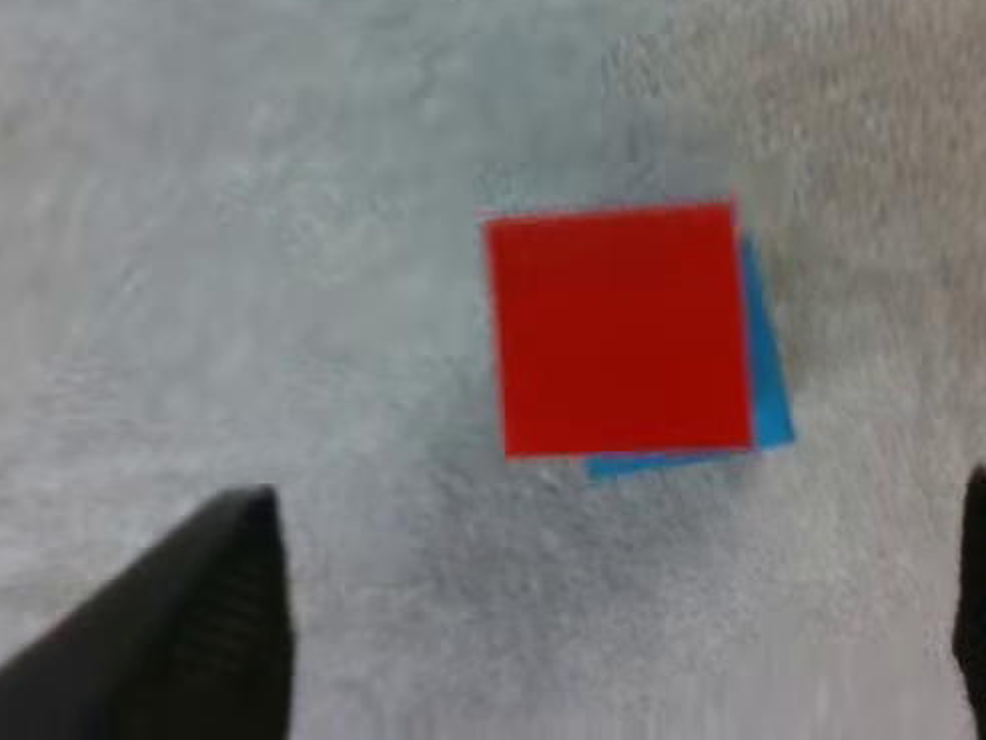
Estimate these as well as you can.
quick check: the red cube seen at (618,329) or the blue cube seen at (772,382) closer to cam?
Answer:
The closer one is the red cube.
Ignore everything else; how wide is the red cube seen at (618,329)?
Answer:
Just about 0.037 m.
